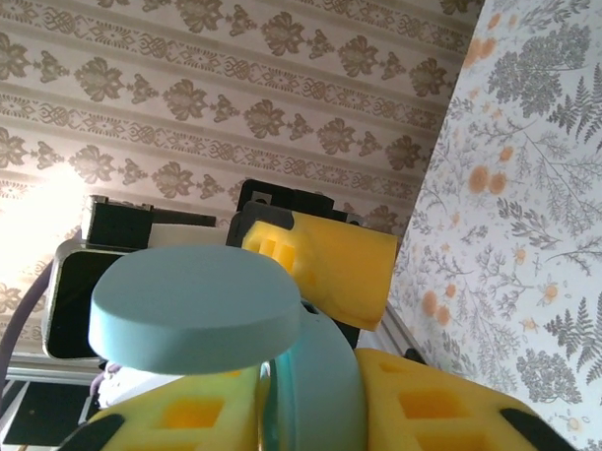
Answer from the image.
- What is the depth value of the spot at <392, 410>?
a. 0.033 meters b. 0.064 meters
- b
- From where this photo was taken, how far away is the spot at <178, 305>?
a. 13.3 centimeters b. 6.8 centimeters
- b
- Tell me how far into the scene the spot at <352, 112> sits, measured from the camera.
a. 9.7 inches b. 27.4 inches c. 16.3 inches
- b
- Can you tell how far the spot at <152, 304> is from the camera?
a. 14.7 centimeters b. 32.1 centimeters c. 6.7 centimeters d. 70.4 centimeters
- c
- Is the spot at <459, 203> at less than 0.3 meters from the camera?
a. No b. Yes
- a
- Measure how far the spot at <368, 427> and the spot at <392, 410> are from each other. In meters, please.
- 0.016 meters
